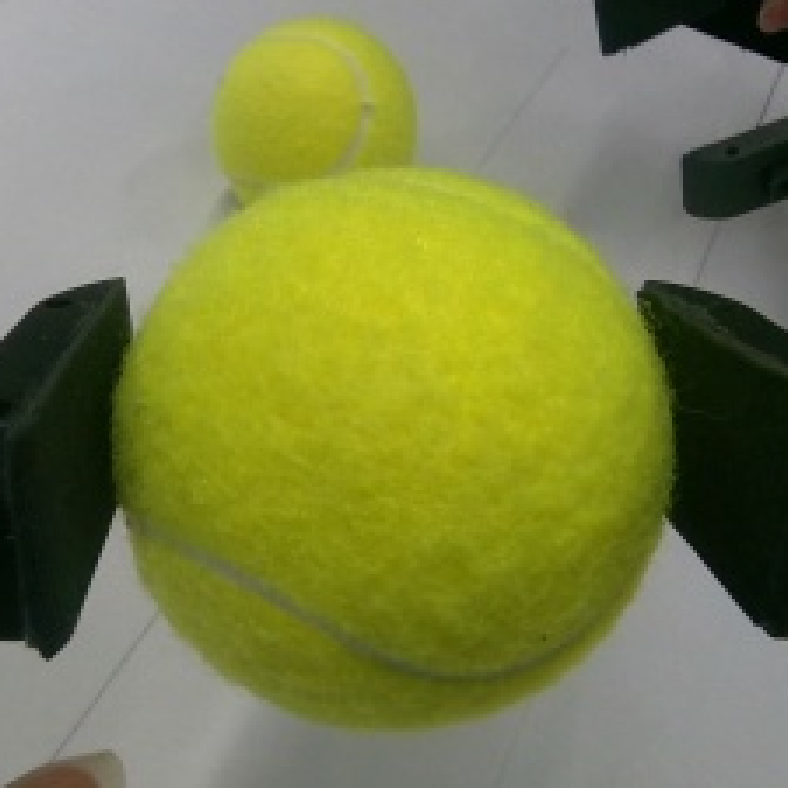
Query: To grasp the tennis ball at <390, 425>, what opening width is needed? Round it.
Result: 5 centimeters
